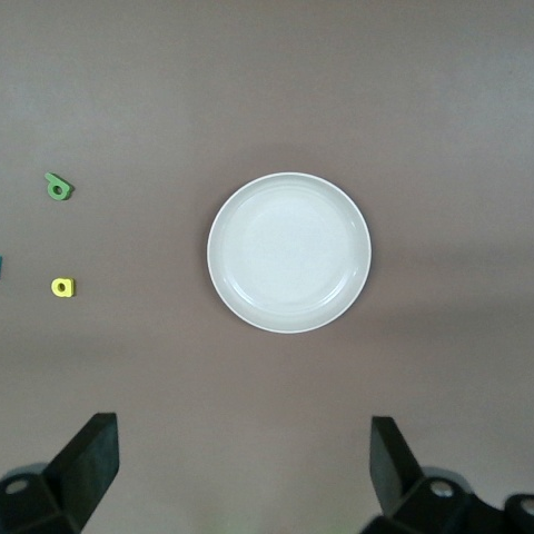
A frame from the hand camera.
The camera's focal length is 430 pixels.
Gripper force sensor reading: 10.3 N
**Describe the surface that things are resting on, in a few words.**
A plain, smooth greyish-brown surface

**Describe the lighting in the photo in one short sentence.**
The lighting is soft and fairly even, with faint shadows.

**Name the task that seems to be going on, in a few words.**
Possibly putting toy letters on a plate

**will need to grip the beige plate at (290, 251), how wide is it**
19.9 centimetres.

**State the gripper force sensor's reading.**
10.3 N

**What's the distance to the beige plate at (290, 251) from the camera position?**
54.3 centimetres.

